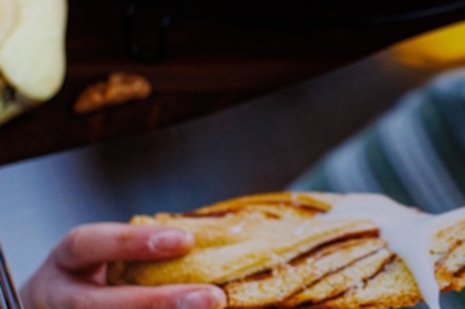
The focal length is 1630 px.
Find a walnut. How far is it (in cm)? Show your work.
Position in the image: (112, 92)
Edges: (74, 104), (148, 81)
Span in pixels = √((148 - 74)² + (104 - 81)²) = 77 px
Real span ≈ 2.5 cm
Distance = focal length × real span / span in pixels = 1630 × 2.5 / 77 = 52.9 cm
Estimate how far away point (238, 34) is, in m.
0.546
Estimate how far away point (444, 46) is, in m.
0.515
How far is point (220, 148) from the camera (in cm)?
49.3
